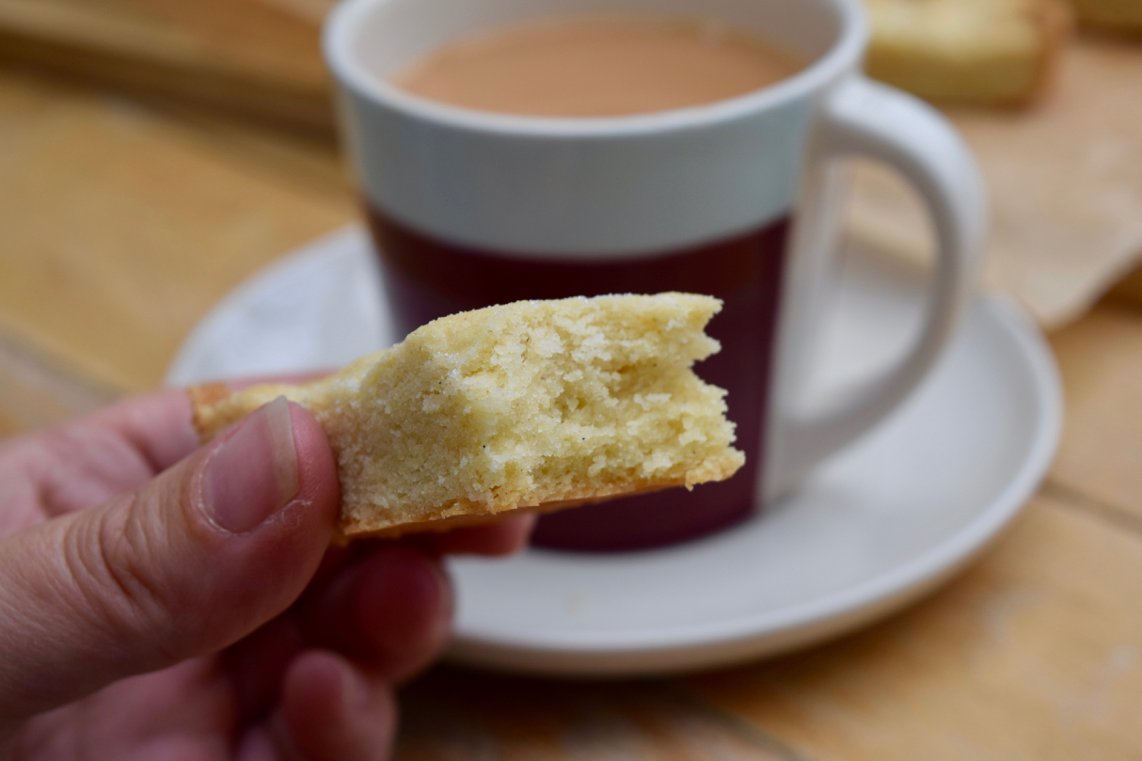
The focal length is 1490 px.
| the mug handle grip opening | 3 cm |
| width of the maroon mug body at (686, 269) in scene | 7 cm |
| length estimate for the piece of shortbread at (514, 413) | 6 cm |
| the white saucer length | 15 cm |
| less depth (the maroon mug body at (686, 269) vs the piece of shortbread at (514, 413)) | The piece of shortbread |
